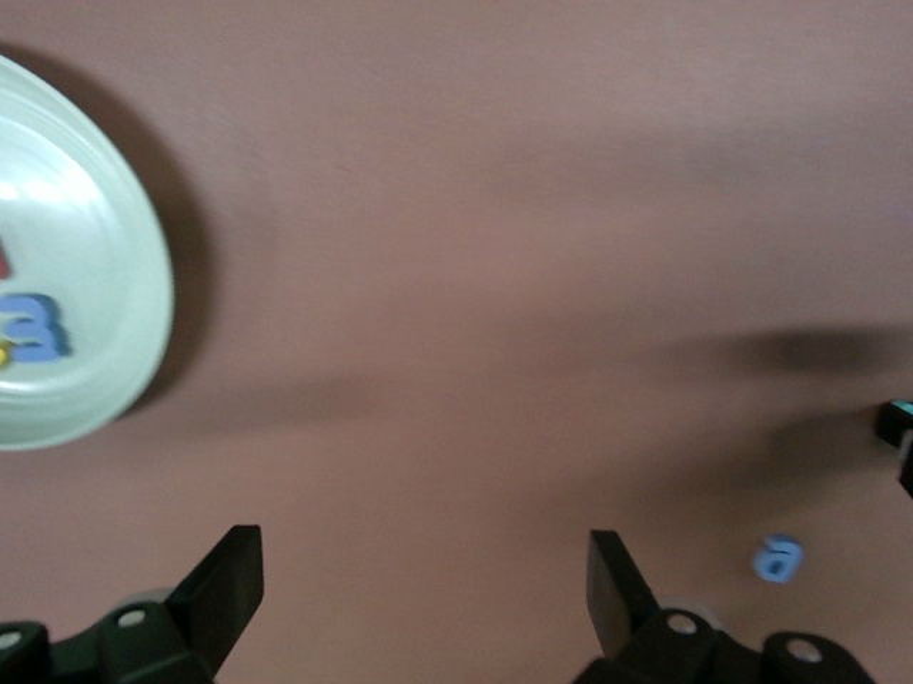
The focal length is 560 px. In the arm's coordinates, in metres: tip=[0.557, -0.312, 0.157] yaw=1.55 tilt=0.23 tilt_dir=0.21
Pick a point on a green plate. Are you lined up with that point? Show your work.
Green plate: pixel (87, 292)
Going straight down, the gripper lands at: (426, 370)
Offset right in the picture ≈ -0.176 m
Offset up in the picture ≈ 0.053 m
Picture right, in the arm's axes = (cos(yaw), sin(yaw)) = (cos(1.55), sin(1.55)) = (0.021, 1.000)
Picture up, in the arm's axes = (-sin(yaw), cos(yaw)) = (-1.000, 0.021)
Move = offset right * picture right + offset up * picture up = -0.176 * (0.021, 1.000) + 0.053 * (-1.000, 0.021) = (-0.057, -0.175) m
Target = tip + move = (0.557, -0.312) + (-0.057, -0.175) = (0.500, -0.487) m
Length of the move = sqrt((-0.057)^2 + (-0.175)^2) = 0.184 m
Lined up (within 0.02 m)? 0.184 >= 0.02, so no
